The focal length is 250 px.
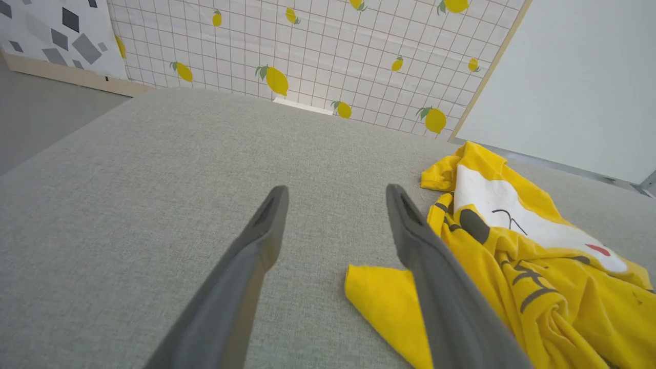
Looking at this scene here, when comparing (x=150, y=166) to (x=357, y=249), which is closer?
(x=357, y=249)

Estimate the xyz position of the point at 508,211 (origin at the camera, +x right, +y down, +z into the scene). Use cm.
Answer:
(18.3, 3.7, 24.9)

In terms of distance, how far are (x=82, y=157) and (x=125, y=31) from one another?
846 millimetres

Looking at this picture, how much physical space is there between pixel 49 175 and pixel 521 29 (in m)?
1.226

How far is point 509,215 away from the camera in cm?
24.6

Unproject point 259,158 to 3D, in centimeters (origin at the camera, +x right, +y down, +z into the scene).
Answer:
(-7.6, -1.8, 27.7)

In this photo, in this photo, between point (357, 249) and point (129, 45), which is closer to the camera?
point (357, 249)

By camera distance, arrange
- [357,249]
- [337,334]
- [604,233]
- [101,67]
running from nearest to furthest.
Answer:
[337,334]
[357,249]
[604,233]
[101,67]

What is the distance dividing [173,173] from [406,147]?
30.2 centimetres

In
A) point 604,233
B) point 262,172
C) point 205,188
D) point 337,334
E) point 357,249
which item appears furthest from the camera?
point 604,233

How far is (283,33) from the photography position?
0.772 metres

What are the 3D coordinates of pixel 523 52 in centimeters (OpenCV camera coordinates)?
(71.0, -44.5, 87.9)

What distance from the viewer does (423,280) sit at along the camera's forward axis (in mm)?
70

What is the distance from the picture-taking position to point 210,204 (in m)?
0.219

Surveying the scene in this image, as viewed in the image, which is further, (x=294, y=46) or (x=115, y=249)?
(x=294, y=46)

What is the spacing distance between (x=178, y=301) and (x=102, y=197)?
12.5 cm

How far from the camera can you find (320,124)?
378 mm

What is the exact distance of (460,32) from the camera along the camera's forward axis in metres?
0.724

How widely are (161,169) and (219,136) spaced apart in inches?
3.08

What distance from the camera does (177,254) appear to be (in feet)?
0.594

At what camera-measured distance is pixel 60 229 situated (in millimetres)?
180

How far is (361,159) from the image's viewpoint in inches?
12.40

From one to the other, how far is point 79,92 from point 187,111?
102.0cm
